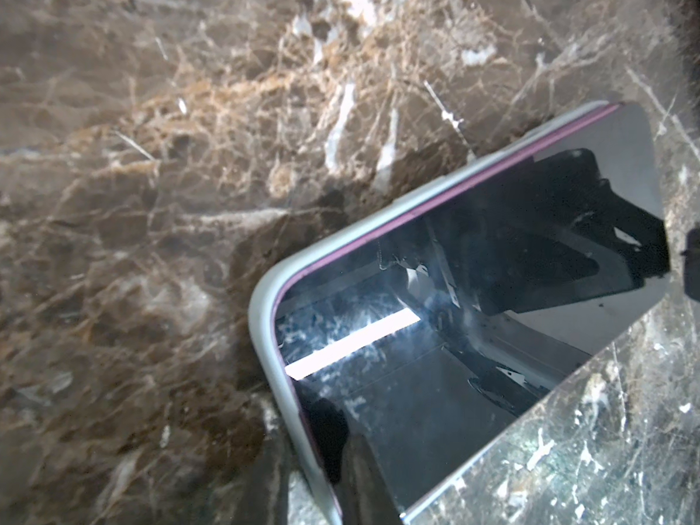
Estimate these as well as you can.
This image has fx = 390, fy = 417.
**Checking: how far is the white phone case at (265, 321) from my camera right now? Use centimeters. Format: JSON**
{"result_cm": 8.6}

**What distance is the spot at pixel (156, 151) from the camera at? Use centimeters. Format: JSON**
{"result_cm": 8.2}

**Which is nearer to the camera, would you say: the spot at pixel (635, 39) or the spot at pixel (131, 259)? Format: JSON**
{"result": "spot at pixel (131, 259)"}

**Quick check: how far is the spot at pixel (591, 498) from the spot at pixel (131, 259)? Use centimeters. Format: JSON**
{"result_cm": 19.2}

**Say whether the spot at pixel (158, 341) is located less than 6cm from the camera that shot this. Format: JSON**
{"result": false}

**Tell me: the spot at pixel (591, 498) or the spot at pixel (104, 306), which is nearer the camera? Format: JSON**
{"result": "spot at pixel (104, 306)"}

